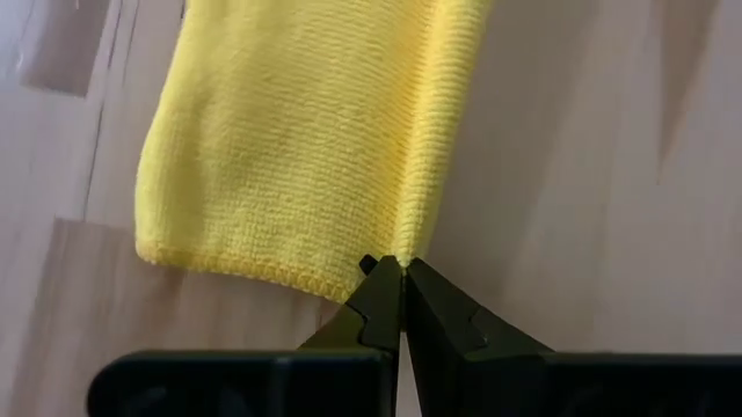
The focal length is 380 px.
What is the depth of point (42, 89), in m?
0.113
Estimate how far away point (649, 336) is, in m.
0.117
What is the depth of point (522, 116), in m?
0.119
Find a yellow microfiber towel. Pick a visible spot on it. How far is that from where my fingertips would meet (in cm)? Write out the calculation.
Where the fingertips would meet: pixel (408, 277), depth ≈ 11.0 cm
Yellow microfiber towel: pixel (299, 139), depth ≈ 11.1 cm
Ahead = object depth - fingertip depth = 11.1 - 11.0 = 0.1 cm
Right of the fingertips ≈ -3.2 cm
Down from the fingertips ≈ -4.0 cm
Straight-line distance = sqrt(ahead^2 + right^2 + down^2) = sqrt(0.1^2 + (-3.2)^2 + (-4.0)^2) = 5.1 cm
